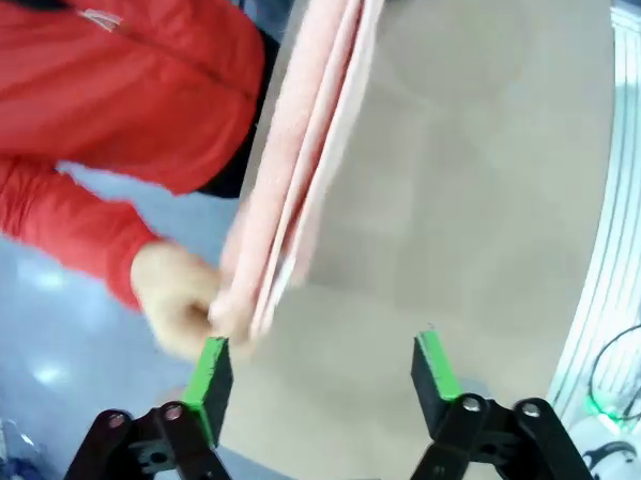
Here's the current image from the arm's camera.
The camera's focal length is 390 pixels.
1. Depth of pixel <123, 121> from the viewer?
About 449 millimeters.
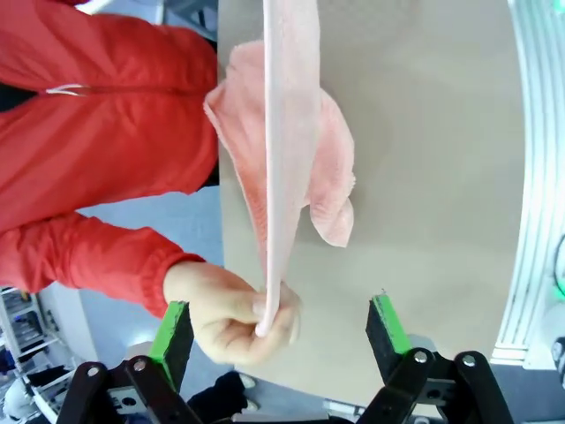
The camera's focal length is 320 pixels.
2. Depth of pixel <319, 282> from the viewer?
About 627 millimeters.
